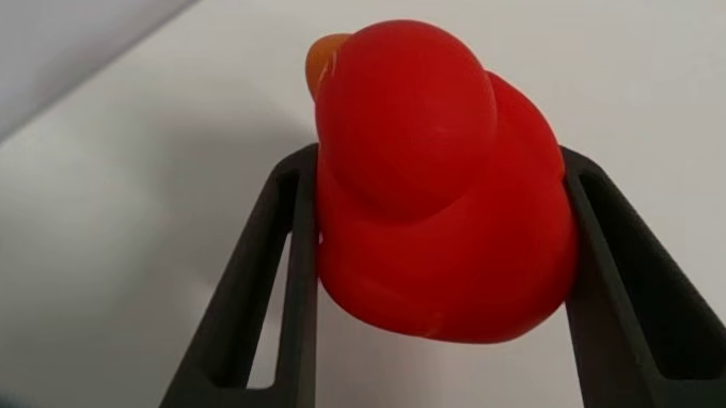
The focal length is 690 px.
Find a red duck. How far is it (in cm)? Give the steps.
Pixel: (442, 214)
Edges: (437, 28), (451, 342)
Size in the image = sqrt((451 - 437)^2 + (342 - 28)^2) = 314 px
Actual size ≈ 4.5 cm
Distance = focal length * actual size / size in the image = 690 * 4.5 / 314 = 9.9 cm
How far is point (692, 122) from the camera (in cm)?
19.1
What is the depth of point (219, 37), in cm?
19.1
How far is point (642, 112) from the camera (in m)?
0.192
